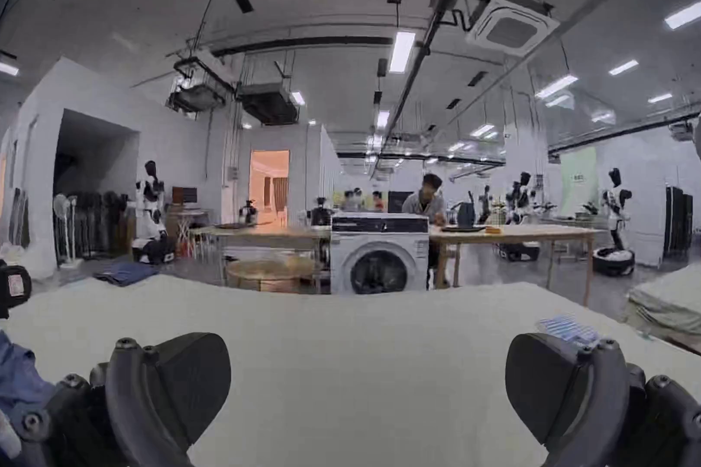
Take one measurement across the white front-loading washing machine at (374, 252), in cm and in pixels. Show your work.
True size ≈ 57.8 cm
Edges: (330, 252), (427, 253)
Size in pixels = √((427 - 330)² + (253 - 252)²) = 97 px
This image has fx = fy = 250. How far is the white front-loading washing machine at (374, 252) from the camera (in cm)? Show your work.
Distance = focal length × true size / size in pixels = 250 × 57.8 / 97 = 149.0 cm
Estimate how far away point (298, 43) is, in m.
3.436
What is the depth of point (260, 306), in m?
0.739
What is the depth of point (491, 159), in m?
7.563
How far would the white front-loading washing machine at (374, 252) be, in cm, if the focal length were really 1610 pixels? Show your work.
Distance = focal length × true size / size in pixels = 1610 × 57.8 / 97 = 959.4 cm
